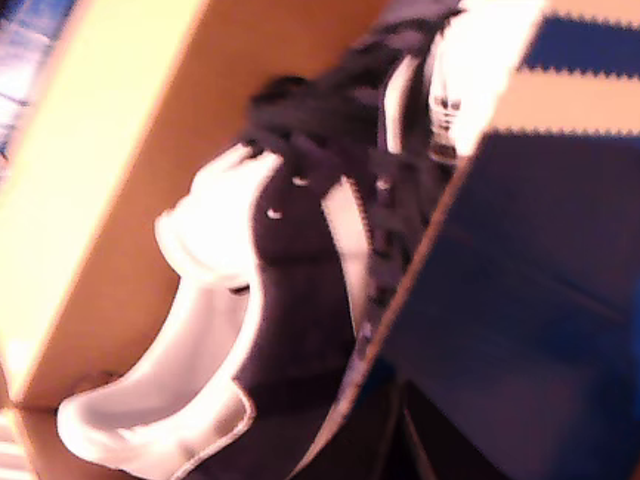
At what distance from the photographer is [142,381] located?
0.265 m

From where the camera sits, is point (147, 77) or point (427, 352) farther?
point (147, 77)

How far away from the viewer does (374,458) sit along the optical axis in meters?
0.097

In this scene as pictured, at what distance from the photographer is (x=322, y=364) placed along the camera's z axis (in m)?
0.229

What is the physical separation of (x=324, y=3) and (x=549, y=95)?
0.191 m

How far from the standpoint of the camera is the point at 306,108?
0.233 meters

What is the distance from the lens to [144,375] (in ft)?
0.876

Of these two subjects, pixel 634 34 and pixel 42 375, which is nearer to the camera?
pixel 634 34

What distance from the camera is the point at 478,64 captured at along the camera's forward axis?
16.1cm

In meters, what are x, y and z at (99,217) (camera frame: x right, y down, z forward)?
(-0.089, -0.009, 0.284)

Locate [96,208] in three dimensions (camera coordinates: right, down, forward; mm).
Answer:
(-92, -13, 290)

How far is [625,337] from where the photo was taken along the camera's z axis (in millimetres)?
165

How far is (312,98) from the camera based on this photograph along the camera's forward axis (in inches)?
9.33

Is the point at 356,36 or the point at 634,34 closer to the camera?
the point at 634,34

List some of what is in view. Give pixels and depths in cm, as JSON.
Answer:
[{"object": "striped side wall", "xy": [556, 256], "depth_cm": 14.1}]

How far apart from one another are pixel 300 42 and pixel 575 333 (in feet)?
0.629

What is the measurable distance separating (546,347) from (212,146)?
7.30 inches

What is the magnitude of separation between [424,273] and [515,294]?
2.6 centimetres
